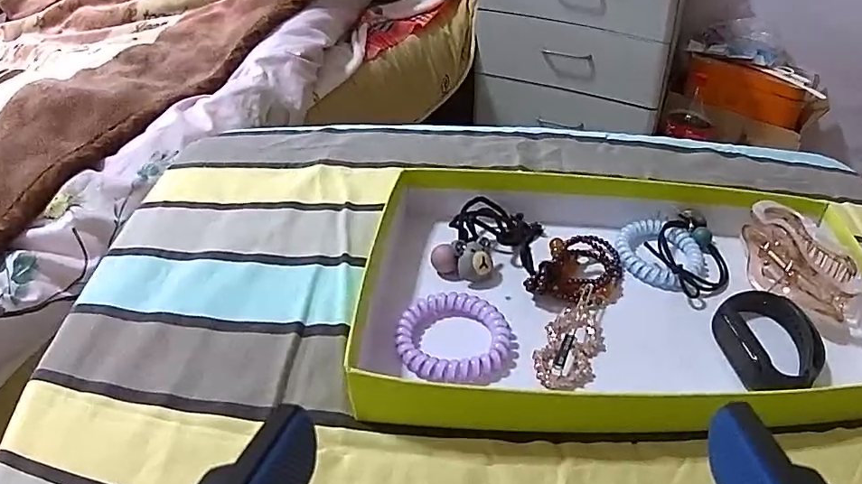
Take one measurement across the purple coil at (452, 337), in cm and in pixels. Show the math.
True size ~ 5.5 cm
Opposite edges: (395, 335), (515, 341)
Size in the image = sqrt((515 - 395)**2 + (341 - 335)**2) = 120 px
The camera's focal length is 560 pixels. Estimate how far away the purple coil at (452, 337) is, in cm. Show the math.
Distance from the camera = focal length * true size / size in the image = 560 * 5.5 / 120 = 25.7 cm
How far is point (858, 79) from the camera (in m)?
1.213
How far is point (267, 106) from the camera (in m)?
0.610
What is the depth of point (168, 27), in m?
0.822
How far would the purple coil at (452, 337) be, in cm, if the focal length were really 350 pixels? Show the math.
Distance from the camera = focal length * true size / size in the image = 350 * 5.5 / 120 = 16.0 cm
